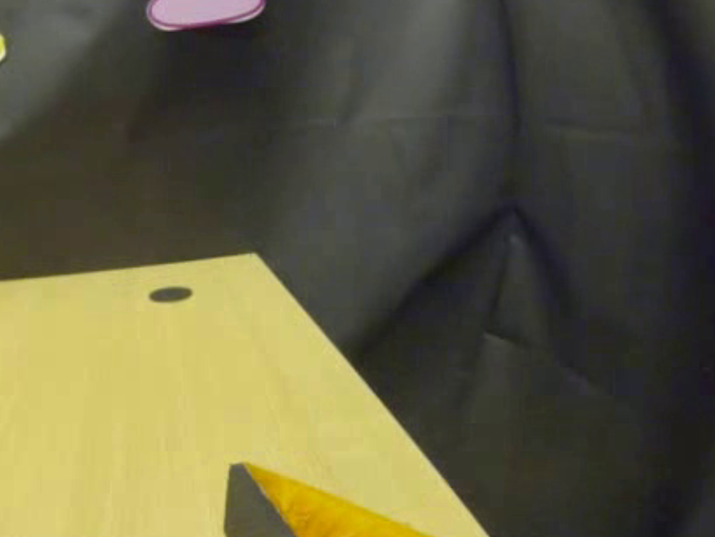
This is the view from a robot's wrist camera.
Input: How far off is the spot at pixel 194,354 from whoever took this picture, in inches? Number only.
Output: 20.1
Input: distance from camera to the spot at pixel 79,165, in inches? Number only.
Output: 27.1
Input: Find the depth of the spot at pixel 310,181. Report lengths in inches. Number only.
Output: 31.3
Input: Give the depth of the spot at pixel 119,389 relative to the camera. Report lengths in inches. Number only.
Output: 17.2
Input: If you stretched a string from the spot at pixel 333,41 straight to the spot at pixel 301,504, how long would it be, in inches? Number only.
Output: 28.8
